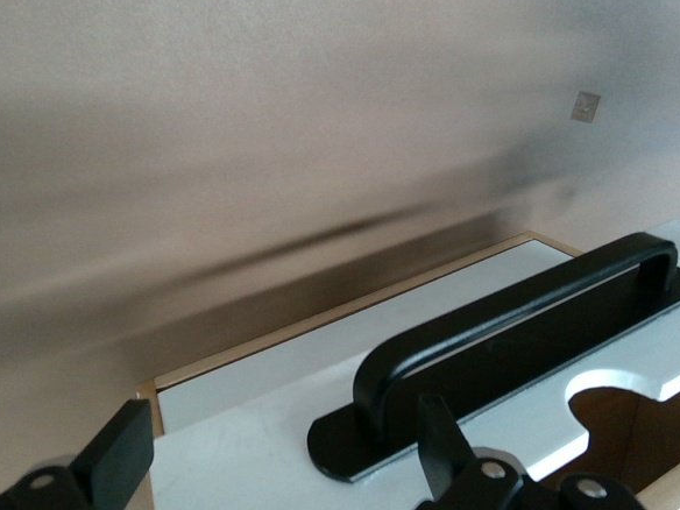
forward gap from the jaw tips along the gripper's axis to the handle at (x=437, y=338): 3.4 centimeters
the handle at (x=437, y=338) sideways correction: 6.3 centimeters right
